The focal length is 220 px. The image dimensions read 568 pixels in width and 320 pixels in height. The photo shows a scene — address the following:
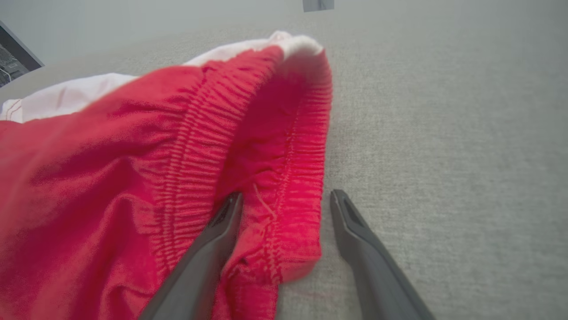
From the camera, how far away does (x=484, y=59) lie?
5.02 inches

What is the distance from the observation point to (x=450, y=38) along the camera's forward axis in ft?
0.49

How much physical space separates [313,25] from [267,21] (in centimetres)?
6.3

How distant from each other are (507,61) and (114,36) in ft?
3.00

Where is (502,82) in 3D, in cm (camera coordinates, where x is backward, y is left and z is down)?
(-11.4, -11.9, -5.2)

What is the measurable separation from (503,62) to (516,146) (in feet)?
0.23

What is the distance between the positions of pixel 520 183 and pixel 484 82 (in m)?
0.07

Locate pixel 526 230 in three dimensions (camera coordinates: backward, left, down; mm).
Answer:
(-73, -86, 18)

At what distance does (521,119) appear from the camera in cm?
9.8

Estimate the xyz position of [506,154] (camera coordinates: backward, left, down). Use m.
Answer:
(-0.089, -0.095, -0.010)

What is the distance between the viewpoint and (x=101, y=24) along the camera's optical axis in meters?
0.62

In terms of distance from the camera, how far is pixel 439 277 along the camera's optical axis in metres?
0.07

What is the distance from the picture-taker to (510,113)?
0.10 metres

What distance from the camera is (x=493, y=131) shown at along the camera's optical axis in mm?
97

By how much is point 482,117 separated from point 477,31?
9.6 centimetres

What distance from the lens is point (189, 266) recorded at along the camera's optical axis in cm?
6.7

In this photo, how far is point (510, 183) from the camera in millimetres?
82

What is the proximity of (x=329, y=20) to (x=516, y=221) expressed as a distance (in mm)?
218
